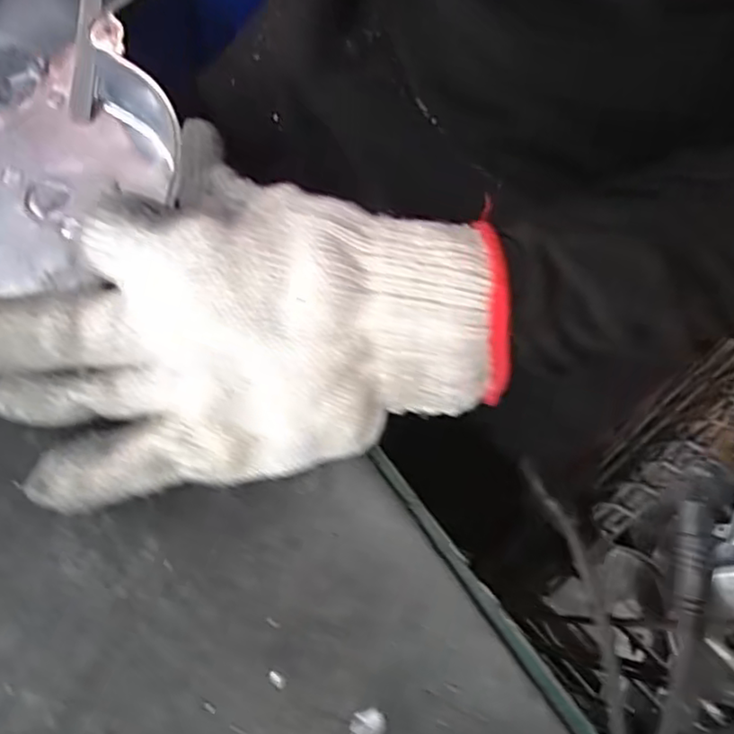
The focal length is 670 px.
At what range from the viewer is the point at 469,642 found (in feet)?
0.75

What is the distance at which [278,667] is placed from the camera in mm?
225

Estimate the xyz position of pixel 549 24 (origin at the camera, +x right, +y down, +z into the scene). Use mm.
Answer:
(73, -136, 284)

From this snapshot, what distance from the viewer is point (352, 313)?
21.5cm

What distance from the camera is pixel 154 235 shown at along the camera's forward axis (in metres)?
0.21

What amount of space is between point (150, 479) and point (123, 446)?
0.01 m

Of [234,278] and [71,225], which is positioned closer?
[234,278]

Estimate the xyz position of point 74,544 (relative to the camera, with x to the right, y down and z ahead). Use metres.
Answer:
(-0.108, 0.066, 0.242)

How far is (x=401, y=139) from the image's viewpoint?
42.8 centimetres

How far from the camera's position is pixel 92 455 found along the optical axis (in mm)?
235

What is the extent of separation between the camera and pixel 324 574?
0.24 meters

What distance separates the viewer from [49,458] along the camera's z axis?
0.24 m

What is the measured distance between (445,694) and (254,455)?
10.4 cm

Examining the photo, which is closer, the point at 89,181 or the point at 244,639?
the point at 244,639

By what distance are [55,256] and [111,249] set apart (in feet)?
0.25

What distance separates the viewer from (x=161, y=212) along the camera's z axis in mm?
217

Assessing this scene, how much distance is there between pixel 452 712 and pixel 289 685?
5.6cm

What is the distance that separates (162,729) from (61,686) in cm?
3.9

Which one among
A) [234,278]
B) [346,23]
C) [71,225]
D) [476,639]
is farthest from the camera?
[346,23]

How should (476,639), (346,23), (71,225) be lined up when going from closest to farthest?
(476,639) → (71,225) → (346,23)

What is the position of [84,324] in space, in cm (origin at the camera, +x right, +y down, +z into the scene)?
(-9.0, -1.3, 21.5)

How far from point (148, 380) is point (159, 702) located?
110 mm

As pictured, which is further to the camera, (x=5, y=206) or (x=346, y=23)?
(x=346, y=23)
